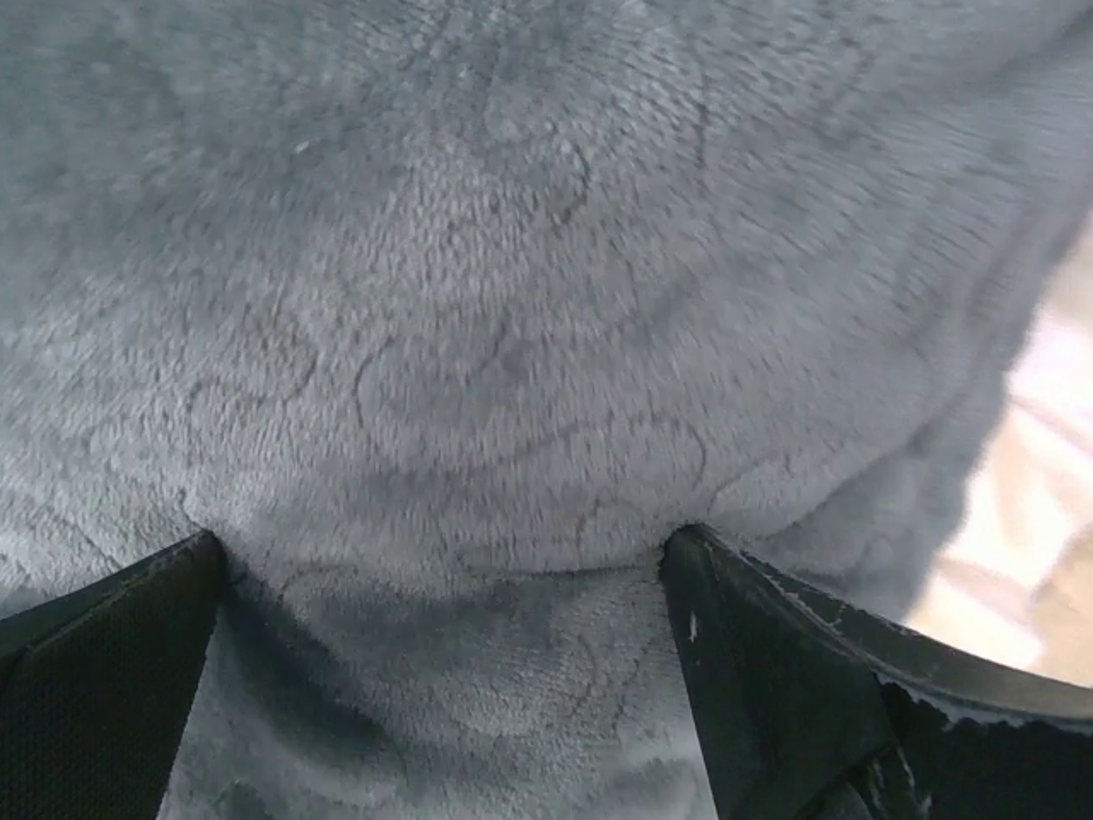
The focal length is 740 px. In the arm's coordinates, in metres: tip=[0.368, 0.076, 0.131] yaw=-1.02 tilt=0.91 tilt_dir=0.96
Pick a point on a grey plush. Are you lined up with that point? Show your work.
Grey plush: pixel (438, 291)
Where the gripper would land if lowered straight down: (453, 536)
Gap right in the picture ≈ 0.004 m
Gap up in the picture ≈ 0.047 m
Picture right, in the arm's axes = (cos(yaw), sin(yaw)) = (cos(-1.02), sin(-1.02)) = (0.523, -0.852)
Picture up, in the arm's axes = (-sin(yaw), cos(yaw)) = (0.852, 0.523)
Move = gap right × picture right + gap up × picture up = 0.004 × (0.523, -0.852) + 0.047 × (0.852, 0.523) = (0.042, 0.021) m
New position = tip + move = (0.368, 0.076) + (0.042, 0.021) = (0.410, 0.097) m
Distance to move = √(0.042² + 0.021²) = 0.047 m
Lined up (within 0.02 m)? 0.047 ≥ 0.02, so no
